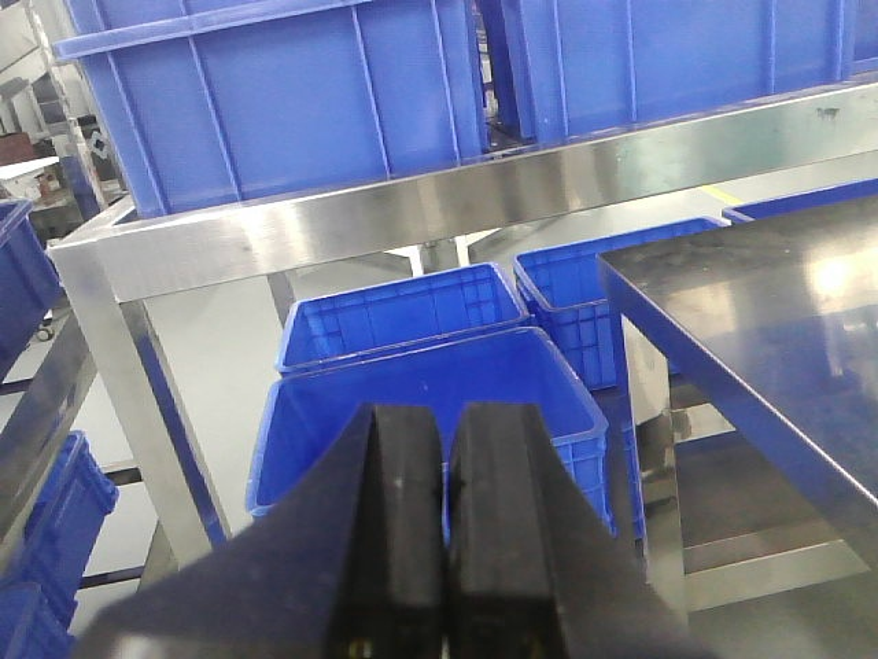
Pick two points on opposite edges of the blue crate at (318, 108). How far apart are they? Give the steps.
Actual size ~ 32.4 cm
Edge pixels: (100, 108), (482, 108)
Size in the image = 482 - 100 = 382 px
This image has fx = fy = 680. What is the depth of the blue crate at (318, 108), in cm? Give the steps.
Depth = focal length * actual size / size in the image = 680 * 32.4 / 382 = 57.7 cm
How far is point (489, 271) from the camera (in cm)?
135.2
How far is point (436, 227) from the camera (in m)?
0.586
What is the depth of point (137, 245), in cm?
55.8
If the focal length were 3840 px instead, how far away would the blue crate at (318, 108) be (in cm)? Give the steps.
Depth = focal length * actual size / size in the image = 3840 * 32.4 / 382 = 325.7 cm
